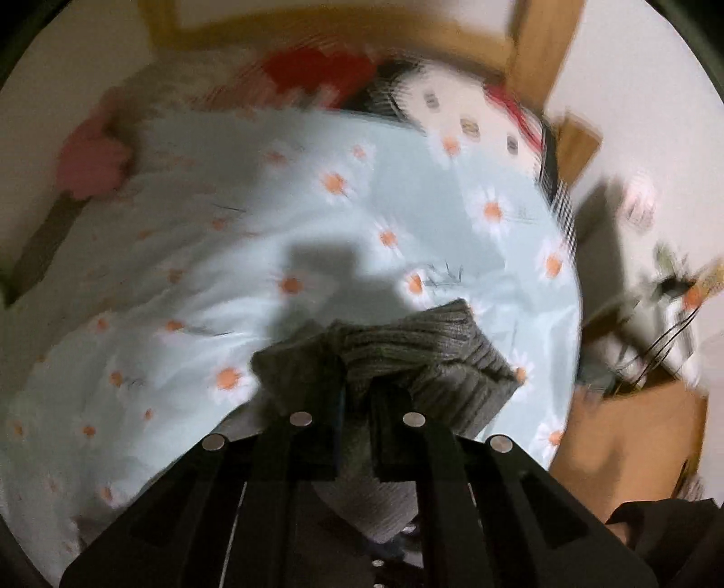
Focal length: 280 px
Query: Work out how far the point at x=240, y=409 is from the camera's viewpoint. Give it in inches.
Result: 7.7
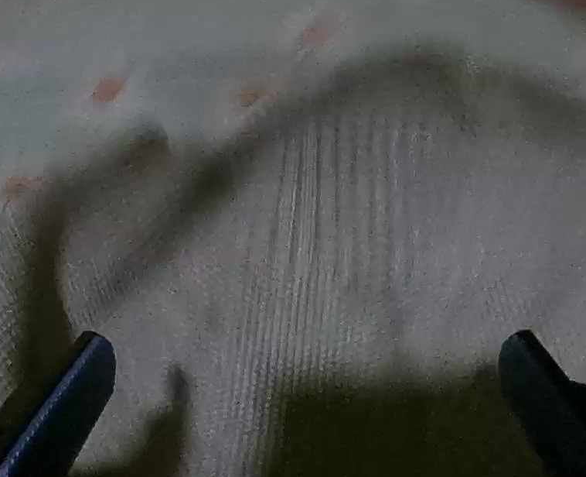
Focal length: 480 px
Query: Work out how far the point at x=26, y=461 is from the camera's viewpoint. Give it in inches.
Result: 2.8
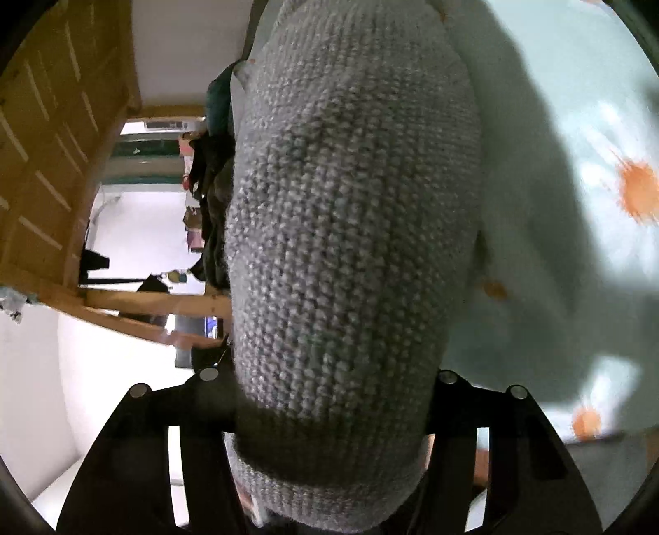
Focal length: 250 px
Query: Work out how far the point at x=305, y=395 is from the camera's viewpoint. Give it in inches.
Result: 2.7
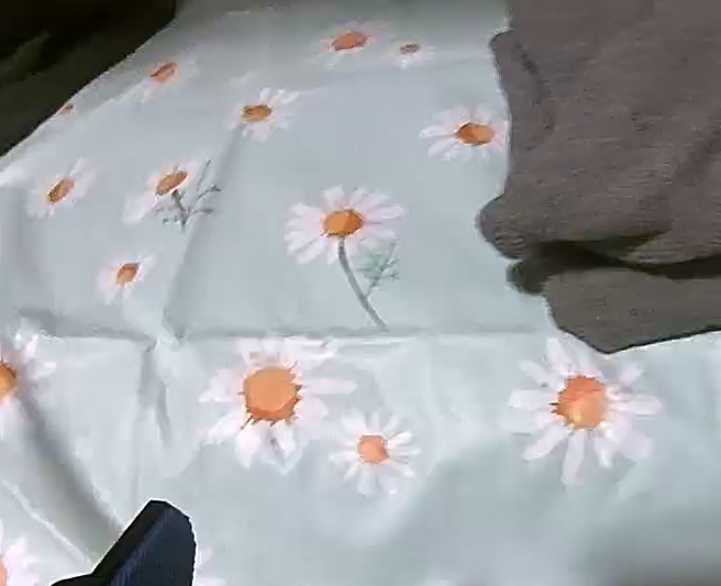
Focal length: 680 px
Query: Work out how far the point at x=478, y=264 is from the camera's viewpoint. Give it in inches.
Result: 13.9
